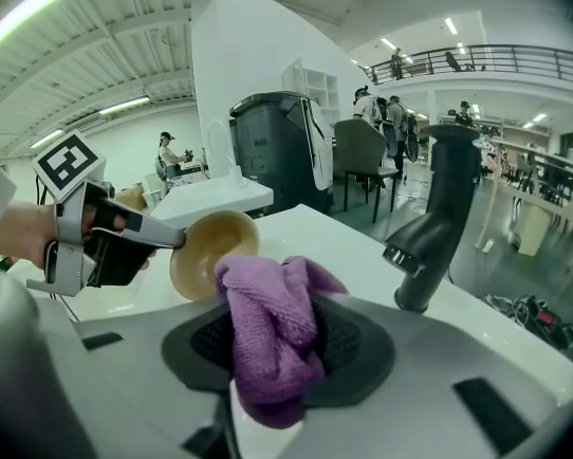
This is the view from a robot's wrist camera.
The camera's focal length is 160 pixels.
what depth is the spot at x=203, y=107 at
99 cm

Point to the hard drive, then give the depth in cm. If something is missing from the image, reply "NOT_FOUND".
NOT_FOUND

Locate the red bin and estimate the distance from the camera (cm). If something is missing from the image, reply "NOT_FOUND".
NOT_FOUND

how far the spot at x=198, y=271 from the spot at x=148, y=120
461 cm

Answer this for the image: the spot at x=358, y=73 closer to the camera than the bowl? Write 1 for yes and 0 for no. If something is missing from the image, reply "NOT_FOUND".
0

